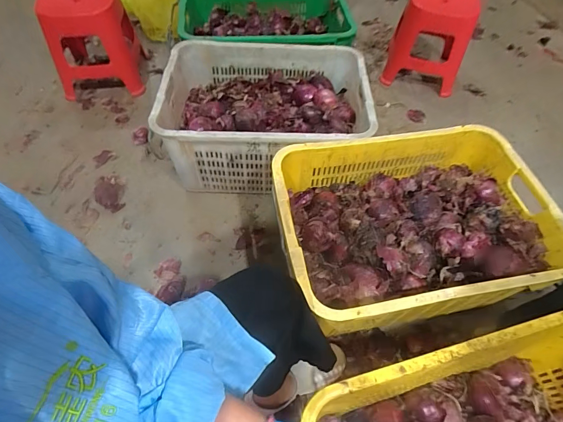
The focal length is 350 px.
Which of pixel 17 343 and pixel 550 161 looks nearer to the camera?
pixel 17 343

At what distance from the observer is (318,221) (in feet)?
2.670

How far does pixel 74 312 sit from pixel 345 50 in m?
1.096

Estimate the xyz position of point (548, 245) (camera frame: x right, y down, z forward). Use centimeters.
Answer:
(59.7, 7.8, 77.8)

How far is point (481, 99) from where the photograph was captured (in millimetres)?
1474

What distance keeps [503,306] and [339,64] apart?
2.773 ft

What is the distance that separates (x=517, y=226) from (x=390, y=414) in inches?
19.60

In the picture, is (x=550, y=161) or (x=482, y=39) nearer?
(x=550, y=161)

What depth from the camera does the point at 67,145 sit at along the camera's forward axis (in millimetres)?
1197

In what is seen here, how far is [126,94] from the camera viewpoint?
53.98 inches

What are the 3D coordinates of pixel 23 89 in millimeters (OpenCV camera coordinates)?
(-1033, -489, 1393)

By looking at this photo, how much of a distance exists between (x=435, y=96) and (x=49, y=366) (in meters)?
1.635

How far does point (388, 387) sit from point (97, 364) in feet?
1.622

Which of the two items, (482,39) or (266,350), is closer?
(266,350)

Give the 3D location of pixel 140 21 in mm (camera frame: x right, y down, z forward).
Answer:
(-624, -835, 1534)

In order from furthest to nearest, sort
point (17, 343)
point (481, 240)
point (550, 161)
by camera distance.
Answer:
point (550, 161) > point (481, 240) > point (17, 343)

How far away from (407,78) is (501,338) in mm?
1193

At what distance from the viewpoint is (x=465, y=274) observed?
0.811m

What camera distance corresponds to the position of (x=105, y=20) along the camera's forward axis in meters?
1.140

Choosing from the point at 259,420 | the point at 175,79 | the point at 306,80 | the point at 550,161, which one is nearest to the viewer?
the point at 259,420

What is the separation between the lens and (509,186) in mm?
870

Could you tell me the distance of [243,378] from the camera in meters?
0.456

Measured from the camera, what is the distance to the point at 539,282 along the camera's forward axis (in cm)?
67.5
